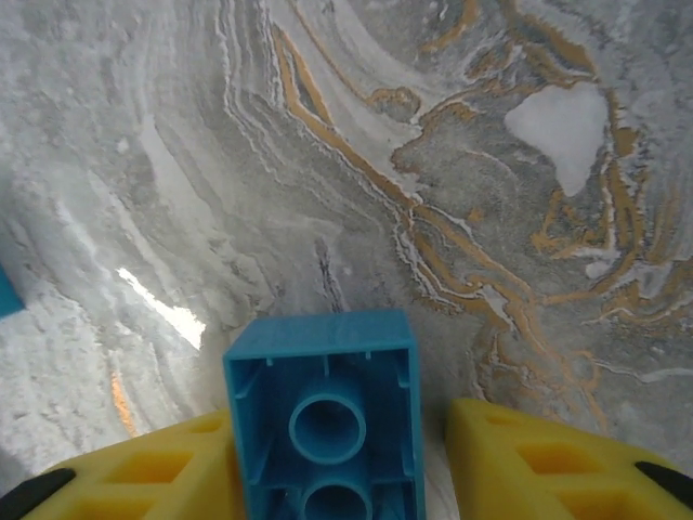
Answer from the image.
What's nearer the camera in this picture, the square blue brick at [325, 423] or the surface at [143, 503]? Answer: The surface at [143, 503]
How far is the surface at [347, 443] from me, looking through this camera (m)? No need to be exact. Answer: Around 0.07m
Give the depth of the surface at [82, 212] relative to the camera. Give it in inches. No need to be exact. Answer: Around 4in
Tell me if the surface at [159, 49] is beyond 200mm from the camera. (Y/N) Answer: N
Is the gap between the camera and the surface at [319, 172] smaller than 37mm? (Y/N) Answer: N
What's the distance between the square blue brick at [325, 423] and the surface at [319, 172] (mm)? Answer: Around 49mm
